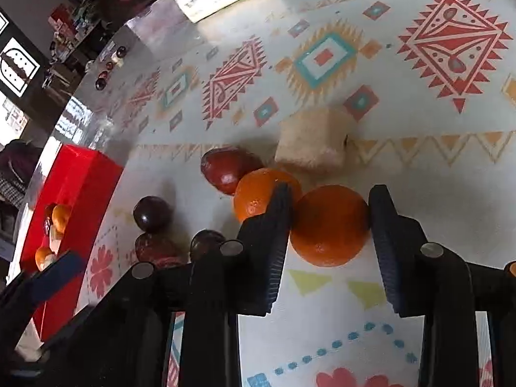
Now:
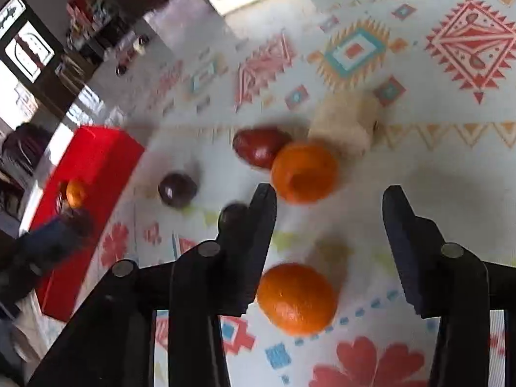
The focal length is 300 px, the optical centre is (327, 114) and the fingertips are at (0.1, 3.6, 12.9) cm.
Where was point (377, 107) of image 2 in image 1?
[348, 121]
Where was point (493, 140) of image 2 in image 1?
[476, 154]
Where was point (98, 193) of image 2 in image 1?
[81, 217]
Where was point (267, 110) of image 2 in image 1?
[237, 127]
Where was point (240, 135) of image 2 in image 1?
[207, 158]
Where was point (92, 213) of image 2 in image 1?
[77, 238]
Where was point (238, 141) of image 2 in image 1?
[206, 165]
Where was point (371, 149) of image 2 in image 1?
[341, 169]
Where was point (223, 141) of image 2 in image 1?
[195, 162]
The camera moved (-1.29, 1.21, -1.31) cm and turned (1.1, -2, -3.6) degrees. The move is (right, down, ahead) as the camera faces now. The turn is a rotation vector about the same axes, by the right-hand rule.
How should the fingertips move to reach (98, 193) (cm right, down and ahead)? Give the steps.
Match in image 1: (81, 217)
Lens distortion: too large to triangulate
Depth by eye ≈ 22.7 cm
Right of the camera ≈ -22.7 cm
Down from the camera ≈ 7.9 cm
From the fingertips = (right, down, depth) - fingertips = (-22.7, 7.9, 22.7) - (0.1, 3.6, 12.9) = (-22.8, 4.3, 9.8) cm
If I closed now, would that point be between the fingertips? no
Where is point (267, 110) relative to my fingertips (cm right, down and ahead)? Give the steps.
Match in image 1: (237, 127)
Lens distortion: too large to triangulate
Depth by eye ≈ 22.7 cm
Right of the camera = (x - centre x) * depth / focal length = (267 - 327) * 22.7 / 300 = -4.5 cm
Down from the camera = (y - centre y) * depth / focal length = (110 - 114) * 22.7 / 300 = -0.3 cm
From the fingertips = (right, down, depth) - fingertips = (-4.5, -0.3, 22.7) - (0.1, 3.6, 12.9) = (-4.6, -3.9, 9.8) cm
If I closed now, would that point be between the fingertips? no
